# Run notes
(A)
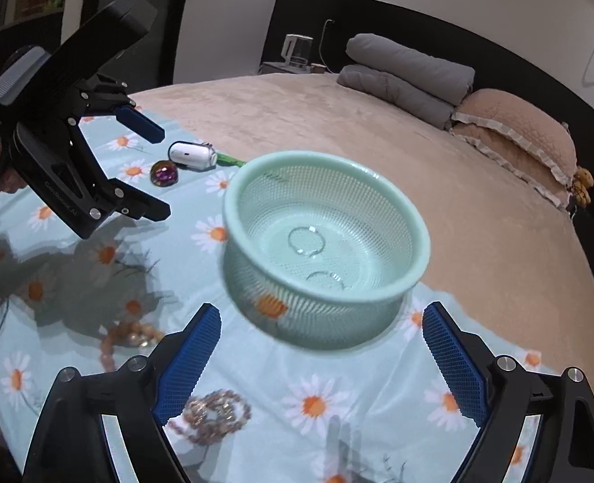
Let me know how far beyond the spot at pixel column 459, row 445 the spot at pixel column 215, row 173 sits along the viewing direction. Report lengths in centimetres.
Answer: 22.5
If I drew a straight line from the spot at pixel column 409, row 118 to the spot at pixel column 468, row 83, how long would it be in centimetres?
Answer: 35.1
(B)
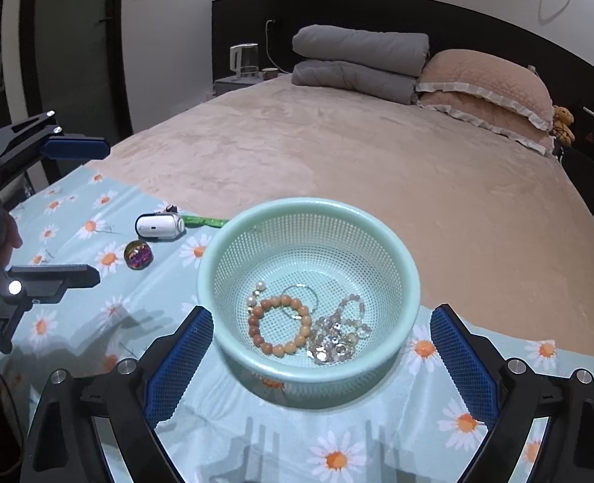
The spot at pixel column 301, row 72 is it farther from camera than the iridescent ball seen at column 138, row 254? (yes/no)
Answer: Yes.
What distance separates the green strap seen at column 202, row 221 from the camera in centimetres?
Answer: 40.6
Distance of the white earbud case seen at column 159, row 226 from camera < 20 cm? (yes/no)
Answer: No.
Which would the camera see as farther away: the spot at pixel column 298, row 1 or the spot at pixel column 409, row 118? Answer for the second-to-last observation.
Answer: spot at pixel column 298, row 1
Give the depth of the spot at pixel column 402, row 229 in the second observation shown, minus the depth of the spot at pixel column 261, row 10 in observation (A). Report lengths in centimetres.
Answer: -124.0
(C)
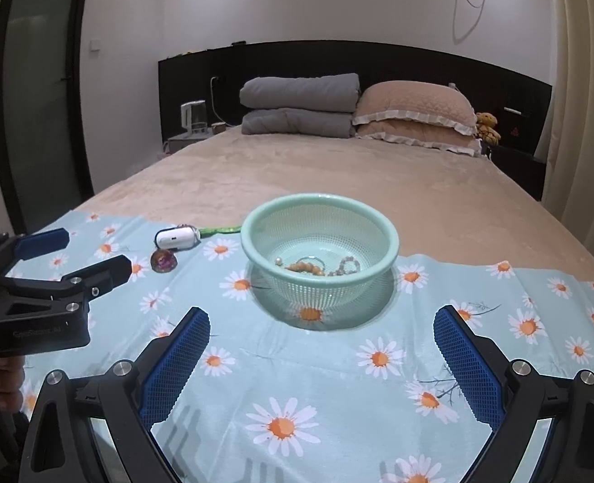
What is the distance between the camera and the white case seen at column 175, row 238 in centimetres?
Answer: 45.5
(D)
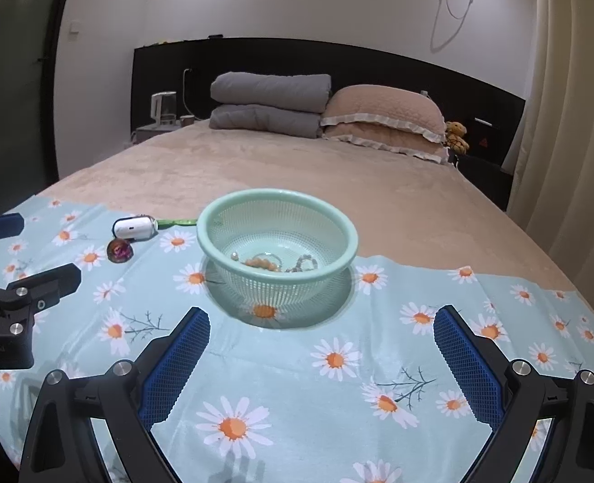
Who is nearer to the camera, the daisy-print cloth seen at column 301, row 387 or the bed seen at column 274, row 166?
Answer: daisy-print cloth
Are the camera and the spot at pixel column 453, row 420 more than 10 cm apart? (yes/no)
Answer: Yes.
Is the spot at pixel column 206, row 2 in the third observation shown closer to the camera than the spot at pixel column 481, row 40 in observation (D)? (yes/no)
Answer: No.
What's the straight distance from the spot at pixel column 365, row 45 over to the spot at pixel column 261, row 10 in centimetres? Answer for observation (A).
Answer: 121.2
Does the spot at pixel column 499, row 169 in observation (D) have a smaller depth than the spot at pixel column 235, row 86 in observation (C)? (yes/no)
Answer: Yes.
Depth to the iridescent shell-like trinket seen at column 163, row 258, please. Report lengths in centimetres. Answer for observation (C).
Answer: 41.4
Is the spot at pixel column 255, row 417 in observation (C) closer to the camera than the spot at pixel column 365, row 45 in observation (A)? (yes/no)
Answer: Yes.
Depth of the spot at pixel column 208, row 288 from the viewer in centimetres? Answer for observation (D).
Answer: 34.9
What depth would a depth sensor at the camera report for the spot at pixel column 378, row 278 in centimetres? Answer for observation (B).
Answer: 30.7
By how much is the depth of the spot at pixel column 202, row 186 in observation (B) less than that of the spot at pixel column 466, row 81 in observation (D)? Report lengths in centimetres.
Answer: 86.9
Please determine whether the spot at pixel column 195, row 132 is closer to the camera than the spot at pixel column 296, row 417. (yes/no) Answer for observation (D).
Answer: No.
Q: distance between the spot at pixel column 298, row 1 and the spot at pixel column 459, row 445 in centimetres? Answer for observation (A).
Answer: 244.8
